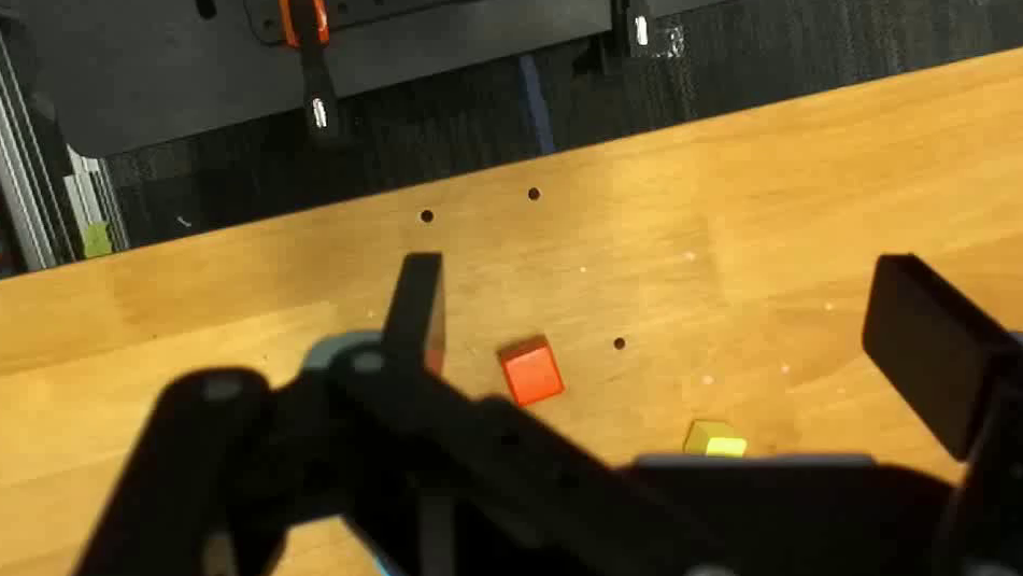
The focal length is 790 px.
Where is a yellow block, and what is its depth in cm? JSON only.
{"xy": [712, 439], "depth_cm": 59.9}
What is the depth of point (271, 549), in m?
0.109
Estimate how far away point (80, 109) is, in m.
0.560
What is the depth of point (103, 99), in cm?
56.0
